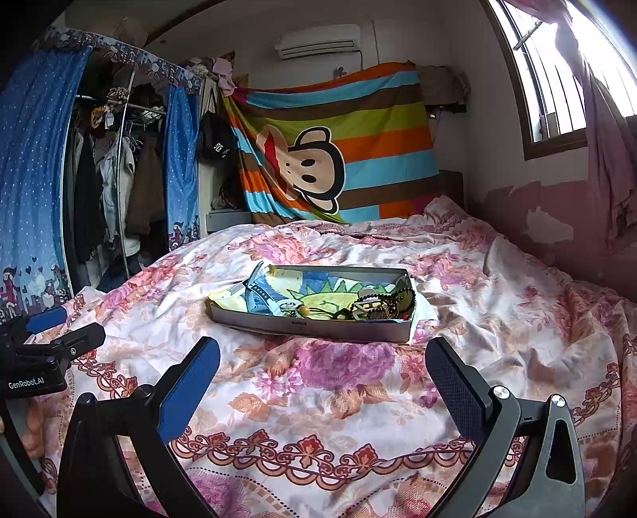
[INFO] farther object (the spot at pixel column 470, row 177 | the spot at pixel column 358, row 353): The spot at pixel column 470, row 177.
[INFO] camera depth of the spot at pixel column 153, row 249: 1224 mm.
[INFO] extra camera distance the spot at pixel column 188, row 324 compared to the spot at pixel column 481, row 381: 318 mm.
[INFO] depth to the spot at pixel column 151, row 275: 573 mm.
